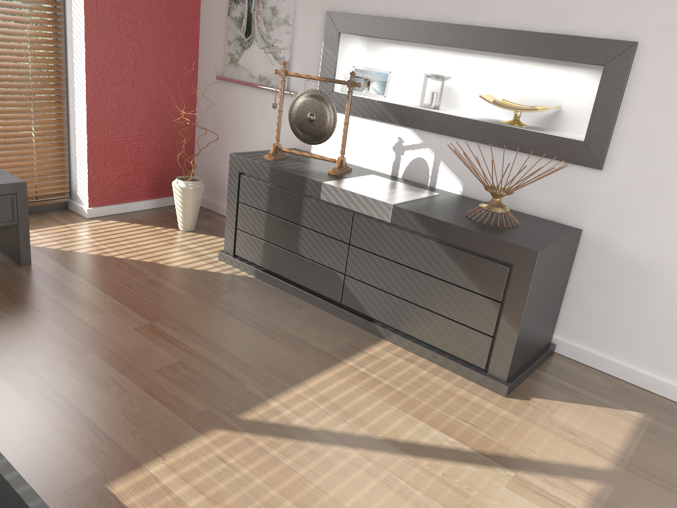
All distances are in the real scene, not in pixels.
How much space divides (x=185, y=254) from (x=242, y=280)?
45 centimetres

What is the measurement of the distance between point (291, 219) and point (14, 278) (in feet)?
4.36

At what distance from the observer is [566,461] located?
1.98m

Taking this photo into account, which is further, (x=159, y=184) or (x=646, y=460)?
(x=159, y=184)

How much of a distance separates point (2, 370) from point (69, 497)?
722 mm

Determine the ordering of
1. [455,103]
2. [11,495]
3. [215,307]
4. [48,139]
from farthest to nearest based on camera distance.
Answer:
[48,139], [455,103], [215,307], [11,495]

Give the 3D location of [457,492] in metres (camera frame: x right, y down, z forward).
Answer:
(0.36, 0.72, 1.78)

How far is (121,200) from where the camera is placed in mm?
3821

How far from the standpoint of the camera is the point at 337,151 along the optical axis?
3345 millimetres

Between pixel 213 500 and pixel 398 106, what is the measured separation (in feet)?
6.90

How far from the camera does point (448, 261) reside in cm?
238

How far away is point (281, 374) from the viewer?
89.3 inches

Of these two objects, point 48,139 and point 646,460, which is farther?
point 48,139

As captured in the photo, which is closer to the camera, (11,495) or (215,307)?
(11,495)

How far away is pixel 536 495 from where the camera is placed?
5.93ft

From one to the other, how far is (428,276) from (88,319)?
4.73 ft

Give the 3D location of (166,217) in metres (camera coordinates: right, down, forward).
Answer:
(-1.13, -0.24, 3.86)

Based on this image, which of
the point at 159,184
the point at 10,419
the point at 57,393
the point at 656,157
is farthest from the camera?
the point at 159,184

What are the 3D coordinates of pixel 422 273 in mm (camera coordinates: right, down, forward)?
(355, 82, 2469)

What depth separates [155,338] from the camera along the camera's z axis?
2401mm

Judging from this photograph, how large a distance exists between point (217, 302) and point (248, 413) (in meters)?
0.88

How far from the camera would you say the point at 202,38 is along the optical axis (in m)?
3.88

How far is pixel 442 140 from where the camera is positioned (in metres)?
2.91
